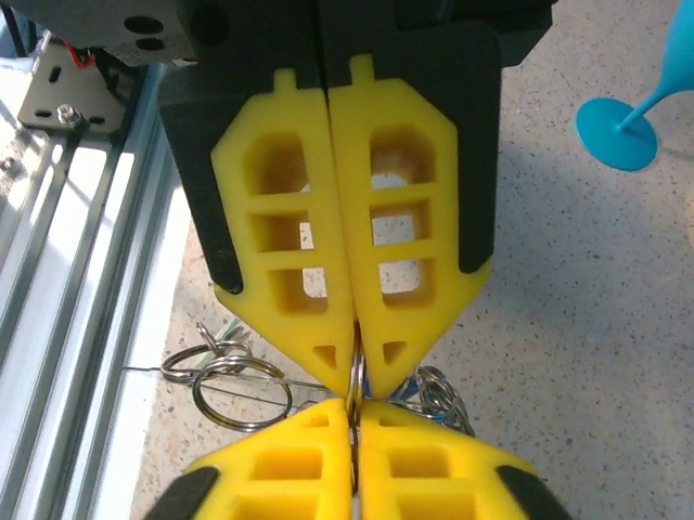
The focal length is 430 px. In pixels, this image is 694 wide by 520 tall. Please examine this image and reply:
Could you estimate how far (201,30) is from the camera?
67mm

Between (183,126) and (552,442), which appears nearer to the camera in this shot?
(183,126)

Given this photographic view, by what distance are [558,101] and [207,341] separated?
348mm

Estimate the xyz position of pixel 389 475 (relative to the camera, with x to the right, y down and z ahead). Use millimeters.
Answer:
(6, 31, 62)

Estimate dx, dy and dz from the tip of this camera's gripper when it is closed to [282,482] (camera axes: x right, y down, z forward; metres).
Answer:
(-0.011, -0.003, -0.033)

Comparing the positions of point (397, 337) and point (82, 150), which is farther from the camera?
point (82, 150)

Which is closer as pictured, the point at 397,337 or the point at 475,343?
the point at 397,337

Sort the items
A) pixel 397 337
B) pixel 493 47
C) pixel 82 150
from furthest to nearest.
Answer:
pixel 82 150
pixel 397 337
pixel 493 47

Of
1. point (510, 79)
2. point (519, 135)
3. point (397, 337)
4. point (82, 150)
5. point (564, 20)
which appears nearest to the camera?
point (397, 337)

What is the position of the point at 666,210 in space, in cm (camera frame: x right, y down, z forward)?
(25.7, -4.4, 34.0)

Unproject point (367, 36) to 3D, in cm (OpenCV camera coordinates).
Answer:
(0.3, -3.4, 6.3)

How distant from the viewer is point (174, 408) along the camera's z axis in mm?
241

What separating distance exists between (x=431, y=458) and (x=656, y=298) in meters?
0.319

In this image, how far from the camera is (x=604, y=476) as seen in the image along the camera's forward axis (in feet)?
0.849

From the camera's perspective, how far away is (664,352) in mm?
294

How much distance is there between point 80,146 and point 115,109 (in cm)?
3.5

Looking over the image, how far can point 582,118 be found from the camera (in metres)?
0.362

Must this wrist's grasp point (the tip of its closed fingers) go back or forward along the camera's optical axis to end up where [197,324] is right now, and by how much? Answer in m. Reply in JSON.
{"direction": "forward", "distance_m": 0.167}

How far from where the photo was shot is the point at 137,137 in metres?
0.305

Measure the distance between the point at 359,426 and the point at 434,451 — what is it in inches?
0.56

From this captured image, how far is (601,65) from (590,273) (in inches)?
8.59

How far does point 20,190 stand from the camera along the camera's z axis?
27.4 cm

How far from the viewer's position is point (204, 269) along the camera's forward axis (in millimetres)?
273

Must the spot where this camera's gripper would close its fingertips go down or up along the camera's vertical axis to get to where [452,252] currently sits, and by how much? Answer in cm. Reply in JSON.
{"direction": "up", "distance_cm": 3.7}

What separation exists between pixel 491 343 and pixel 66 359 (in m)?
0.261

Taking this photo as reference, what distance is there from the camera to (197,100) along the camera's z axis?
6.8 cm

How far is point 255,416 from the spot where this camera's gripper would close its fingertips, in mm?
170
